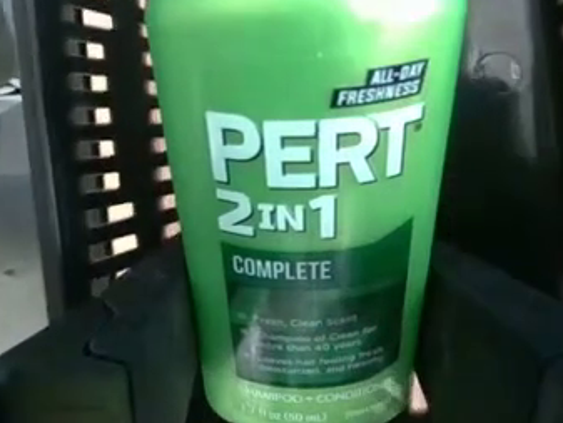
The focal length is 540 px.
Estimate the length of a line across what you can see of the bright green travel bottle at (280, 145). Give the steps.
Physical size: about 3.6 cm
Endpoints: (169, 145), (445, 145)
Apparent size = 445 - 169 = 276 px
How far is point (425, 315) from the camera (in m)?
0.087
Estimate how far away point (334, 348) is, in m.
0.077
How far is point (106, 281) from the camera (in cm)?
11.1
